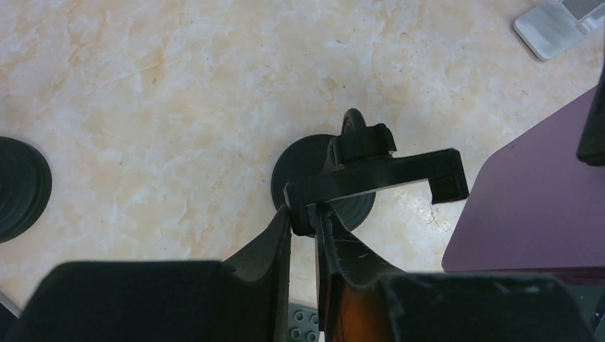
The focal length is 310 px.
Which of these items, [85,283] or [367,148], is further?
[367,148]

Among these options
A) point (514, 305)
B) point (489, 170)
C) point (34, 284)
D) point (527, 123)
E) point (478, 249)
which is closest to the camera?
point (514, 305)

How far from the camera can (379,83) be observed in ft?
1.21

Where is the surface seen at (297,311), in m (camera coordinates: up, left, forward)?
(-0.138, 0.009, 0.303)

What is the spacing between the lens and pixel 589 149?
78 millimetres

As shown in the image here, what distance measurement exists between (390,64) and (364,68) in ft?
0.11

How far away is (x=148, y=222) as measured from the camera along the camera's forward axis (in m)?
0.32

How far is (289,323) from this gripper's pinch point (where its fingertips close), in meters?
0.20

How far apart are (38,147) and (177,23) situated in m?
0.21

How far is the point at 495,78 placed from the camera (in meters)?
0.38

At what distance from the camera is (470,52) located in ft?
1.25

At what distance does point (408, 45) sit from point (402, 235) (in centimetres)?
23.1

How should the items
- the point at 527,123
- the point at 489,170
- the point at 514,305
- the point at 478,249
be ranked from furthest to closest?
the point at 527,123 > the point at 489,170 > the point at 478,249 > the point at 514,305

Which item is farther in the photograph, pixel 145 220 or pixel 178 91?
pixel 178 91

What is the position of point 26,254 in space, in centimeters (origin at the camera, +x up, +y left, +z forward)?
(-8.4, 28.5, 31.0)

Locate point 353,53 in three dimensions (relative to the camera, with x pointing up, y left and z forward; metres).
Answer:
(0.143, -0.056, 0.374)

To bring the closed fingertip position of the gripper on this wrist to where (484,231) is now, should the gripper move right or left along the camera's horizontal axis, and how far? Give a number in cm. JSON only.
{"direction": "right", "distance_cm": 7.2}

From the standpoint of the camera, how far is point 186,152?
33.9 cm

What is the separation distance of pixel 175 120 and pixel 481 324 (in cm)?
36.3

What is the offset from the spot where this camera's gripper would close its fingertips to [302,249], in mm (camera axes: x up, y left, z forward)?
(-63, 6, 175)

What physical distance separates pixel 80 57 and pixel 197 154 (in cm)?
18.4

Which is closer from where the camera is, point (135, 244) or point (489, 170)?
point (489, 170)

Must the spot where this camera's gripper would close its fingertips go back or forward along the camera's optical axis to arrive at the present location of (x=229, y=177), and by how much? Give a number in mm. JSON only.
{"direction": "forward", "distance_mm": 187}

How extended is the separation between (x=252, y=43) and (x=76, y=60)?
0.20m

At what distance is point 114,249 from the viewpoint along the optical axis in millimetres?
315

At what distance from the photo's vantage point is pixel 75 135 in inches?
13.26

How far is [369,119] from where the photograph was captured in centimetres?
35.7
